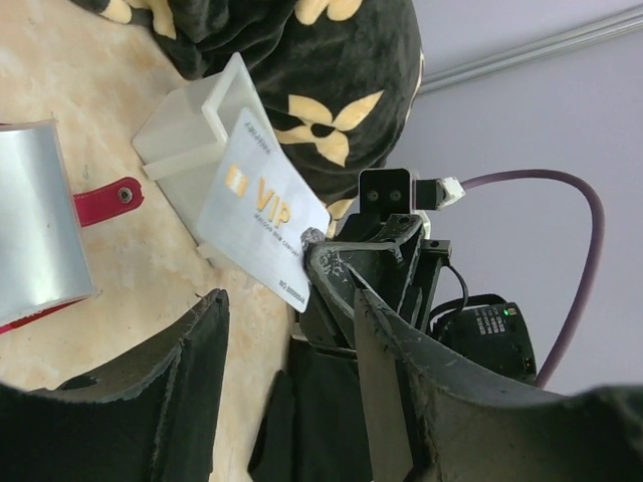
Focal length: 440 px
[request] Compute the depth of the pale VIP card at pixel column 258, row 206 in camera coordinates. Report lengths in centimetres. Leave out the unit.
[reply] 16.8
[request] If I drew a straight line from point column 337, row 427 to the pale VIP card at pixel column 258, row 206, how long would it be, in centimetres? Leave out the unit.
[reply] 44.8
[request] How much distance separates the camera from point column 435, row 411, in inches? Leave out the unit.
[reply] 2.6
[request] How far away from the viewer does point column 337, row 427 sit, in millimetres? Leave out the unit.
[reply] 540
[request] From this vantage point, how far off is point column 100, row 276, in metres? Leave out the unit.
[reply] 0.272
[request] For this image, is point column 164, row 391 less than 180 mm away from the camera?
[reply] Yes.
